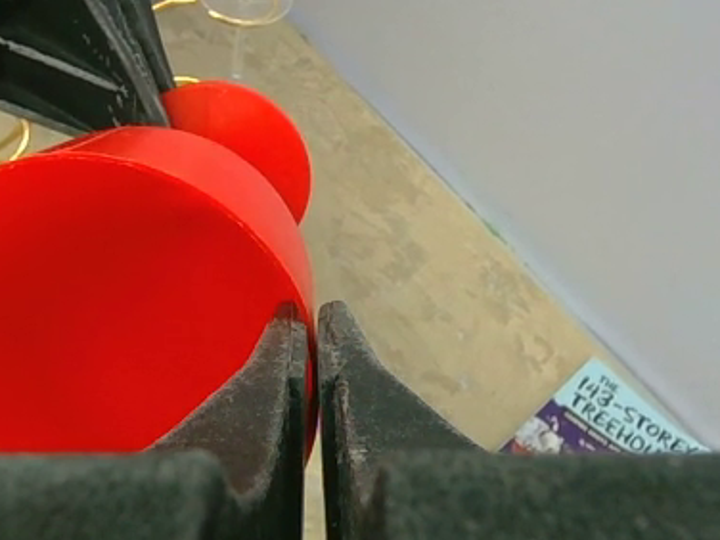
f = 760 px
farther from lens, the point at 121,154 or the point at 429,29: the point at 429,29
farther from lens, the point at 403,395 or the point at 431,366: the point at 431,366
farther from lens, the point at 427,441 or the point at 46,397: the point at 46,397
